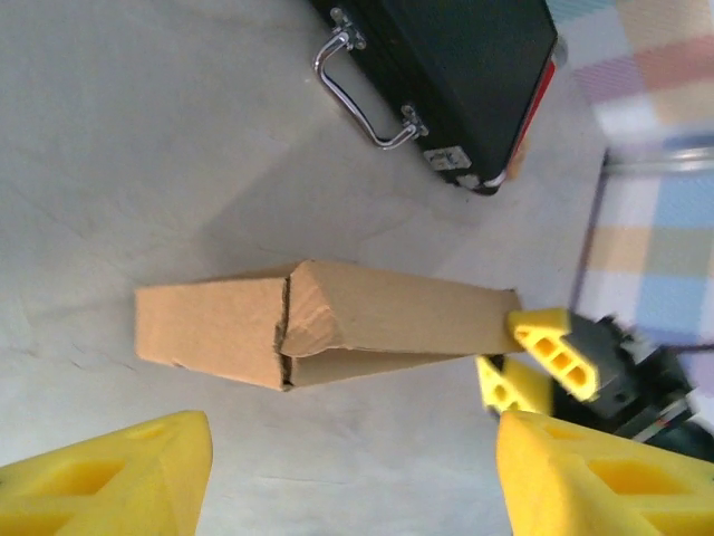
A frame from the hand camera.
Query: Of the two objects the box at column 308, row 323 and the black case at column 464, row 61, which is at the smaller distance from the gripper's fingertips?
Result: the box
Query: To get to the metal handle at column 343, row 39, does the box at column 308, row 323 need to travel up or down in the frame?
Result: up
Query: which way does the black case at column 464, row 61 need to move to get to the metal handle? left or right?
Result: left
Query: Imagine the robot picked up the metal handle and placed it at the box at column 308, row 323. Would it have moved the object closer to the camera or farther from the camera?
Result: closer
